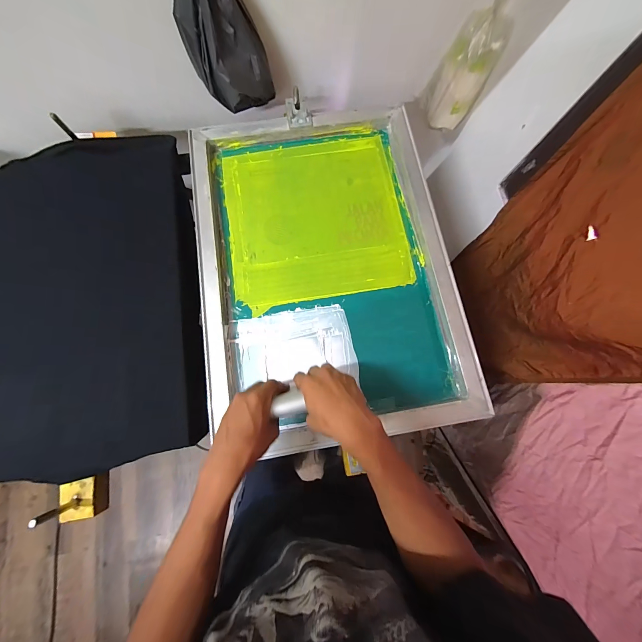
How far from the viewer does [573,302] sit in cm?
51.7

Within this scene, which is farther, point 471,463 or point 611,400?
point 471,463

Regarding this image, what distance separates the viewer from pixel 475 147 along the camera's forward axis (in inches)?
30.50

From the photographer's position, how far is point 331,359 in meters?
0.523

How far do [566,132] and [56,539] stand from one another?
2.069 meters

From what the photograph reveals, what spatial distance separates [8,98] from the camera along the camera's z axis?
1.072m

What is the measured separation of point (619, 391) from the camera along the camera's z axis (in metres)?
0.445

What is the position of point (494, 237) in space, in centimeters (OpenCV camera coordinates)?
(43.7, -21.0, 72.8)

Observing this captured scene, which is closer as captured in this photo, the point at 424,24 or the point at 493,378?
the point at 424,24

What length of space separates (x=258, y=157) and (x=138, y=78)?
0.474 metres

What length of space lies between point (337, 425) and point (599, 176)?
0.580 meters

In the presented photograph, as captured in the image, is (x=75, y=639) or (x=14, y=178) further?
(x=75, y=639)

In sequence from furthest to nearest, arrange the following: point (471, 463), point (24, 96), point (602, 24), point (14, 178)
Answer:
1. point (24, 96)
2. point (471, 463)
3. point (14, 178)
4. point (602, 24)

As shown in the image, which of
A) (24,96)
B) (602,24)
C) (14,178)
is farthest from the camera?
(24,96)

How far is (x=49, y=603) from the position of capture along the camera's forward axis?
3.770ft

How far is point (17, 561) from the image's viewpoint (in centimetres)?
118.2

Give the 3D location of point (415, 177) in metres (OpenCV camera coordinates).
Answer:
(0.196, -0.296, 0.596)

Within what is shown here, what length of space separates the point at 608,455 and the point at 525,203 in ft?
1.642

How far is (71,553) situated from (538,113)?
209.5 centimetres

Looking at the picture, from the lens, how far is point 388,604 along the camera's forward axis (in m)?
0.248

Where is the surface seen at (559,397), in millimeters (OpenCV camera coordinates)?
(449, 143, 542)

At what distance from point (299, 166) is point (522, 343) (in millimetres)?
654

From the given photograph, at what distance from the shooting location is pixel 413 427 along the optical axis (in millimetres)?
469
